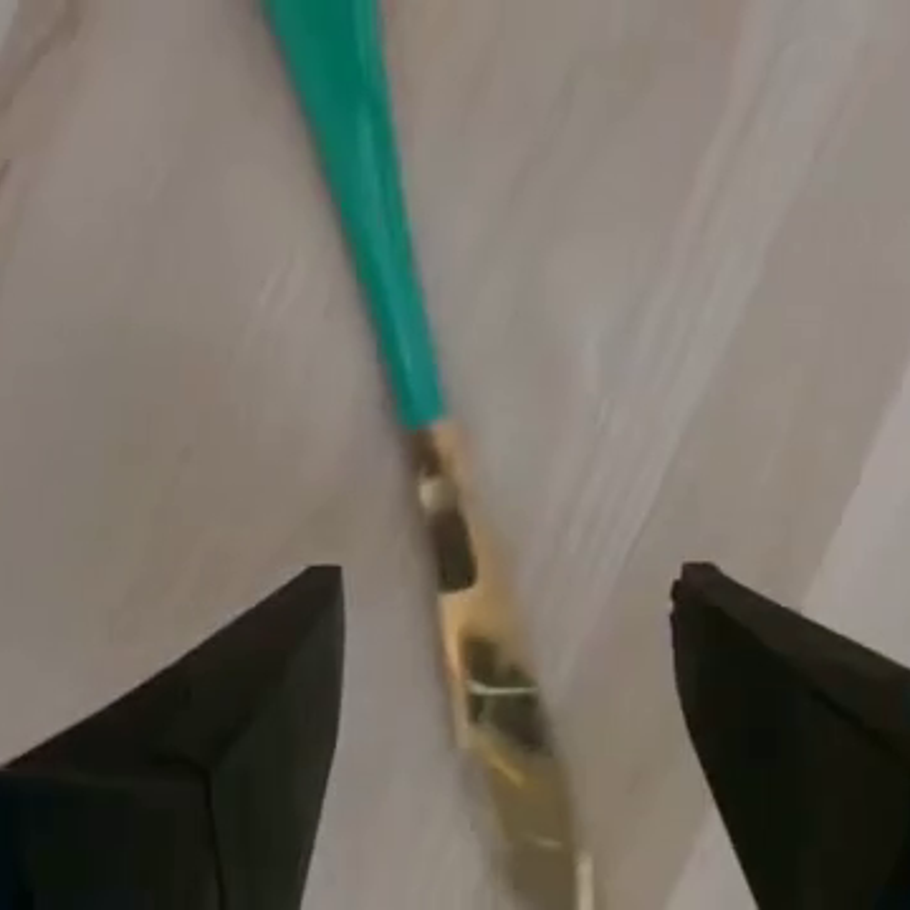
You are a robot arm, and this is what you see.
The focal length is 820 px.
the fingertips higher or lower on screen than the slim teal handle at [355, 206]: lower
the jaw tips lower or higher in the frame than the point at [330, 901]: higher
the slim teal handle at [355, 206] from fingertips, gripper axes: left: 2.3 centimetres, up: 4.7 centimetres, forward: 5.8 centimetres
